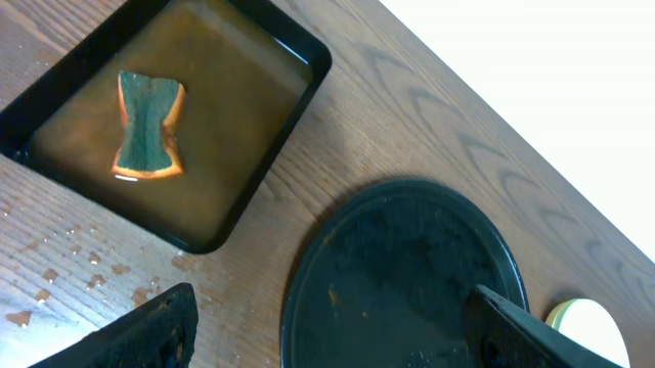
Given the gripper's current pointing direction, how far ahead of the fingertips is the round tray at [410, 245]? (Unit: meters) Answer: 0.272 m
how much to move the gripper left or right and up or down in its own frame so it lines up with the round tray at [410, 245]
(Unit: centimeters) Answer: 10.1 cm right / 18.2 cm down
